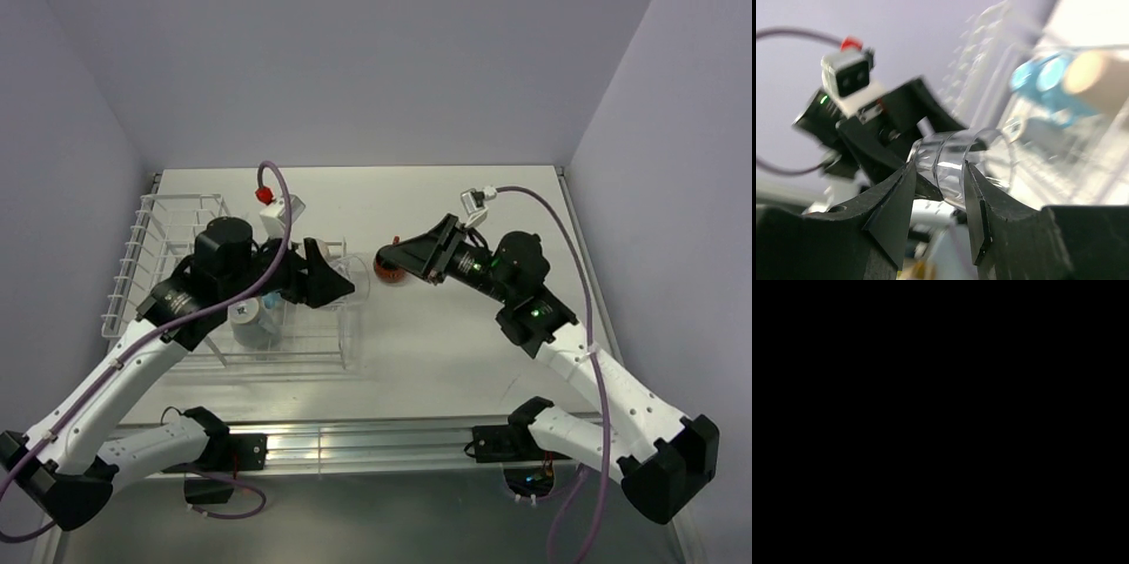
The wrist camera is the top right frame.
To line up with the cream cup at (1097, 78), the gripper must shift right.
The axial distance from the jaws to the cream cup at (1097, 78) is 14.5 centimetres.
